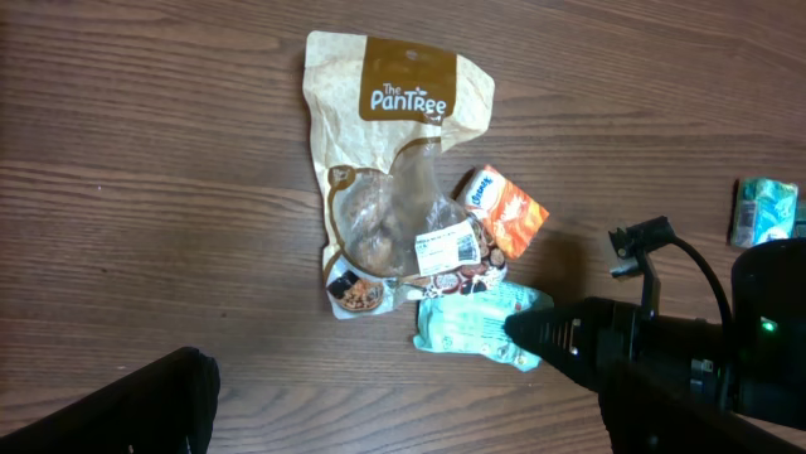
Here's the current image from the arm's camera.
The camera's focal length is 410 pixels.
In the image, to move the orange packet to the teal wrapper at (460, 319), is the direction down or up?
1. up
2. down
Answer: 2. down
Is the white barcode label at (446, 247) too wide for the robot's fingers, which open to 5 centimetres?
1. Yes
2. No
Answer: 2. No
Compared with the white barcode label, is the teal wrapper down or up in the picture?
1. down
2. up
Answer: 1. down
